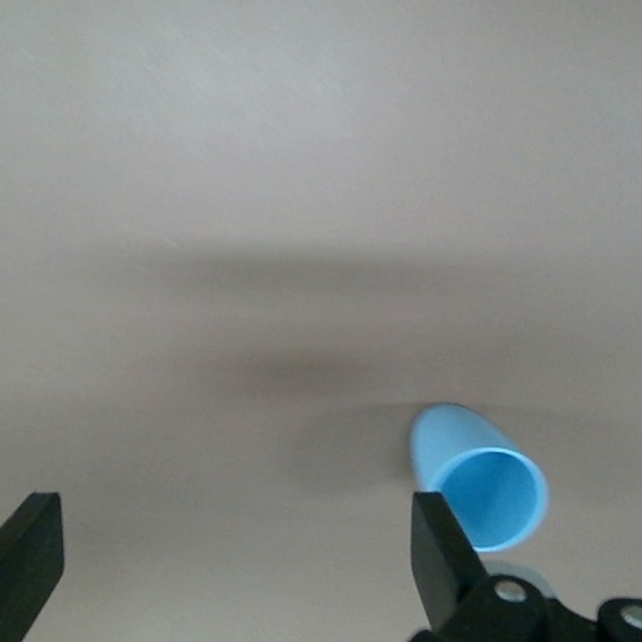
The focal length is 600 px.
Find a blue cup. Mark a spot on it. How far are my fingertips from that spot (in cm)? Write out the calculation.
Where the fingertips would meet: pixel (238, 505), depth ≈ 16.4 cm
Blue cup: pixel (494, 489), depth ≈ 46.2 cm
Forward = object depth − fingertip depth = 46.2 − 16.4 = 29.8 cm
Right of the fingertips ≈ 18.1 cm
Down from the fingertips ≈ 10.1 cm
Distance = √(forward² + right² + down²) = √(29.8² + 18.1² + 10.1²) = 36.3 cm
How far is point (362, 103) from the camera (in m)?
0.44
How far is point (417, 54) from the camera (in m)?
0.44
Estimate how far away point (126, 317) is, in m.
0.48
